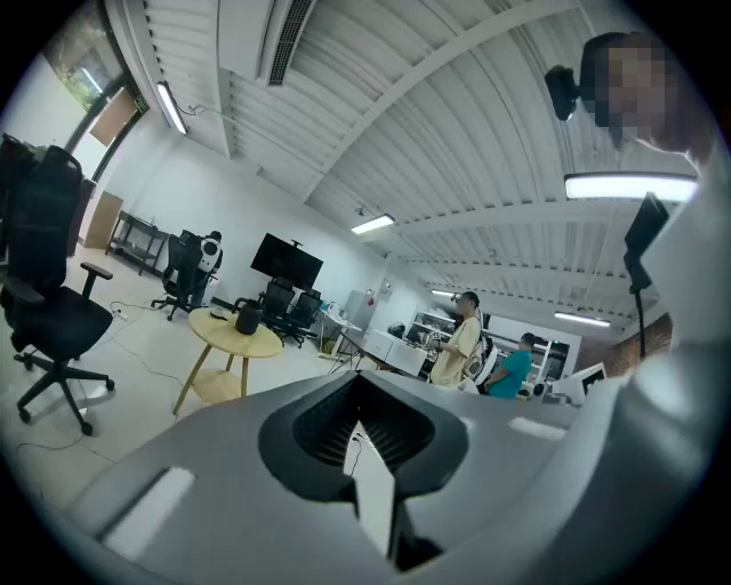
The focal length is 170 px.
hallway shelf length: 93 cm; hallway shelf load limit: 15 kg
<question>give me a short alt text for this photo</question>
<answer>fisheye gripper view of a bright workspace</answer>
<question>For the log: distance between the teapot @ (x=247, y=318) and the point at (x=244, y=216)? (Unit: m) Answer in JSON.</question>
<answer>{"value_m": 3.15}</answer>
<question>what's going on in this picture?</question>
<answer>a fisheye view from a gripper shows a white office or lab space with black office chairs, a round wooden table, a wall-mounted screen and a few people.</answer>
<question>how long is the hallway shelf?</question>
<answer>93 cm</answer>
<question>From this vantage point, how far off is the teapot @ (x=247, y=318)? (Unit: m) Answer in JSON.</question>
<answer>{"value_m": 0.90}</answer>
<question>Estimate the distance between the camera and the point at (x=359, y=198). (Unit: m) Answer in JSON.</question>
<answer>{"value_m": 2.88}</answer>
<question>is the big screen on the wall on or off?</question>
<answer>it looks off</answer>
